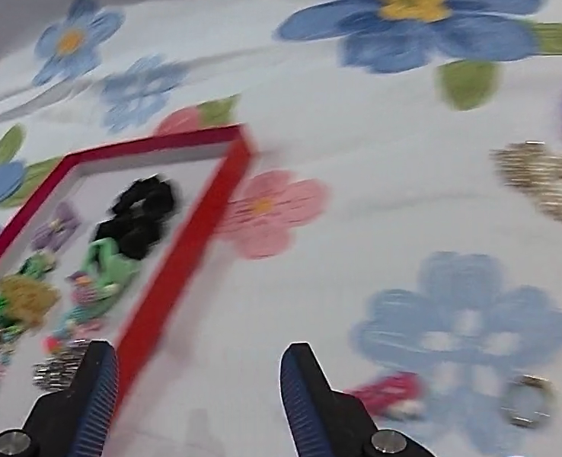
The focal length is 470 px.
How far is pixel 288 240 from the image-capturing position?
11.52 inches

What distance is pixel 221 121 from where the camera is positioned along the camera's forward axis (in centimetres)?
39.4

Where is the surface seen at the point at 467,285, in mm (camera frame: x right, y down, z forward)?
(100, 29, 233)

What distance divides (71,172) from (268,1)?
11.46 inches

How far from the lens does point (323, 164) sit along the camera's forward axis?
12.92 inches

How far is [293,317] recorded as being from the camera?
0.25 m

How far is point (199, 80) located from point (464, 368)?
371 mm

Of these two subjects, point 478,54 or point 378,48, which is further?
point 378,48

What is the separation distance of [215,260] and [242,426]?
117mm

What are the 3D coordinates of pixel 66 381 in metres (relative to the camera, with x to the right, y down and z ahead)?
(-0.125, 0.093, 0.249)

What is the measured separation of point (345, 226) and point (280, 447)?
0.14 m

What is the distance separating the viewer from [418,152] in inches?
12.11

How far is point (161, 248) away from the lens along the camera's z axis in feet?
1.05

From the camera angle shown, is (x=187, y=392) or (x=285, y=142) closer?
(x=187, y=392)

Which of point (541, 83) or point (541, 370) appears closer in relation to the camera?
point (541, 370)

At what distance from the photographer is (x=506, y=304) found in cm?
21.9

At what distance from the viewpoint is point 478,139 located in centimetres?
30.2
